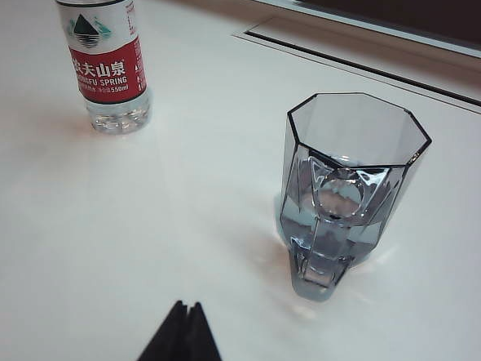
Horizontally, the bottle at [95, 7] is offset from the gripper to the left.
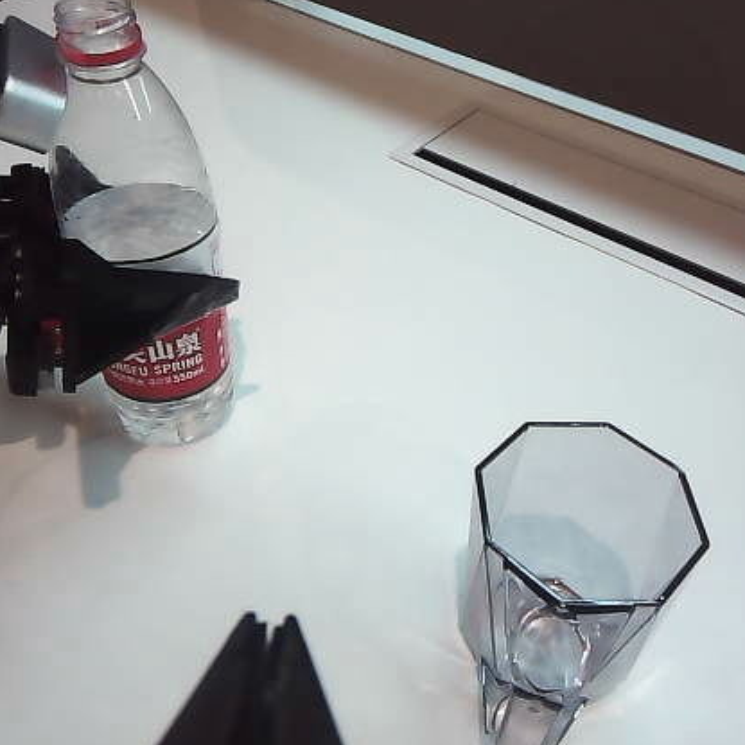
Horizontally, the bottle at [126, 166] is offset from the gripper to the left.
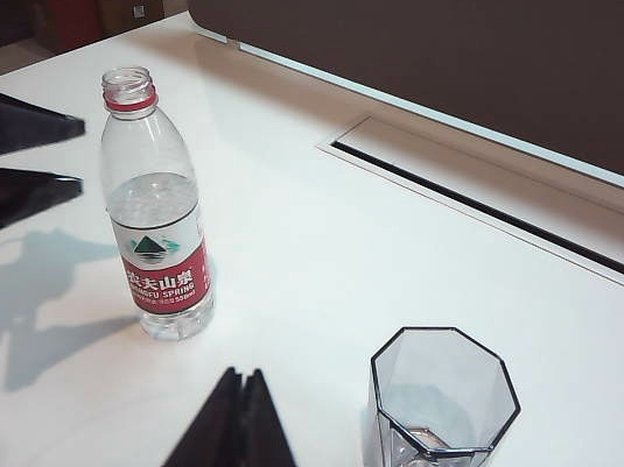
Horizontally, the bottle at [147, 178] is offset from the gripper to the left.
